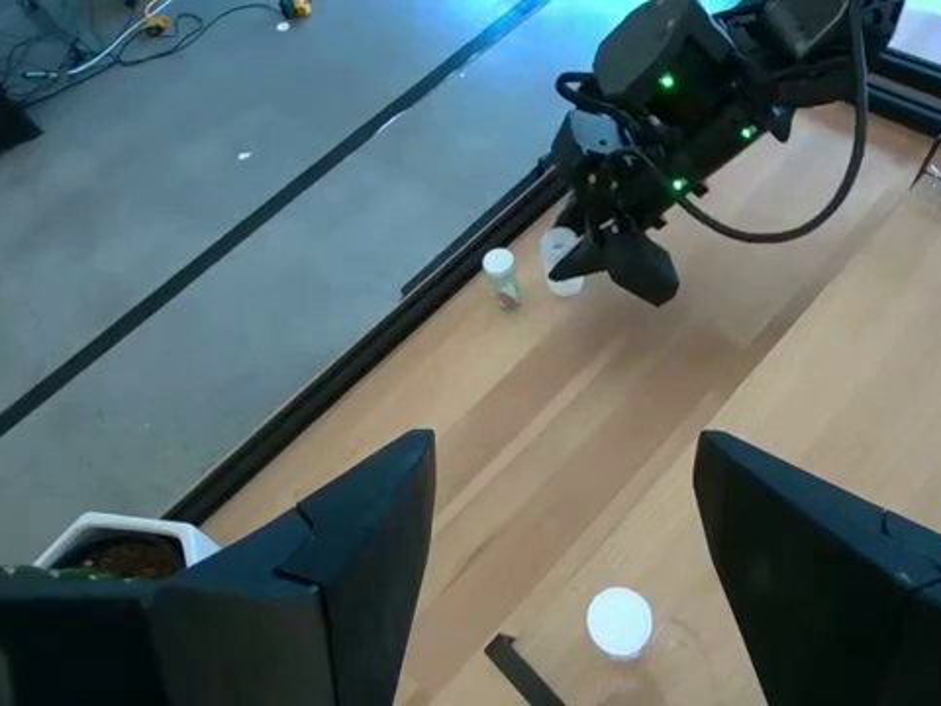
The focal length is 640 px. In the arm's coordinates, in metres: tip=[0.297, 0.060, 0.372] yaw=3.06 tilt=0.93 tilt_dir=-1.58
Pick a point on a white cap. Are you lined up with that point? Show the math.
White cap: at (620, 614)
Going straight down, the gripper lands at: (574, 663)
Error right in the image ≈ 0.019 m
Error up in the image ≈ 0.010 m
Image right, in the arm's axes = (cos(yaw), sin(yaw)) = (cos(3.06), sin(3.06)) = (-0.997, 0.082)
Image up, in the arm's axes = (-sin(yaw), cos(yaw)) = (-0.082, -0.997)
Move = error right × image right + error up × image up = 0.019 × (-0.997, 0.082) + 0.010 × (-0.082, -0.997) = (-0.020, -0.008) m
Goal = tip + move = (0.297, 0.060) + (-0.020, -0.008) = (0.277, 0.052) m
Length of the move = √((-0.020)² + (-0.008)²) = 0.022 m
Lined up (within 0.02 m)? 0.022 ≥ 0.02, so no
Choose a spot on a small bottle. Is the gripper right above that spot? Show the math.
Small bottle: at (496, 261)
Going straight down, the gripper lands at: (574, 663)
Error right in the image ≈ -0.050 m
Error up in the image ≈ 0.324 m
Image right, in the arm's axes = (cos(yaw), sin(yaw)) = (cos(3.06), sin(3.06)) = (-0.997, 0.082)
Image up, in the arm's axes = (-sin(yaw), cos(yaw)) = (-0.082, -0.997)
Move = error right × image right + error up × image up = -0.050 × (-0.997, 0.082) + 0.324 × (-0.082, -0.997) = (0.023, -0.327) m
Goal = tip + move = (0.297, 0.060) + (0.023, -0.327) = (0.320, -0.267) m
Length of the move = √(0.023² + (-0.327)²) = 0.328 m
Lined up (within 0.02 m)? 0.328 ≥ 0.02, so no
